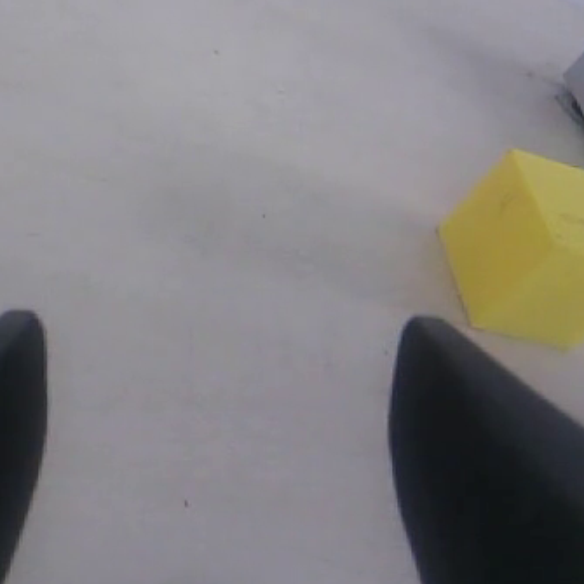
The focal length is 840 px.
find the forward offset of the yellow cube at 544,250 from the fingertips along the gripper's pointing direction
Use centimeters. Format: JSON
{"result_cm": 21.6}
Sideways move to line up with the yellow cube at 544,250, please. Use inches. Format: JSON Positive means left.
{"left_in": -5.4}
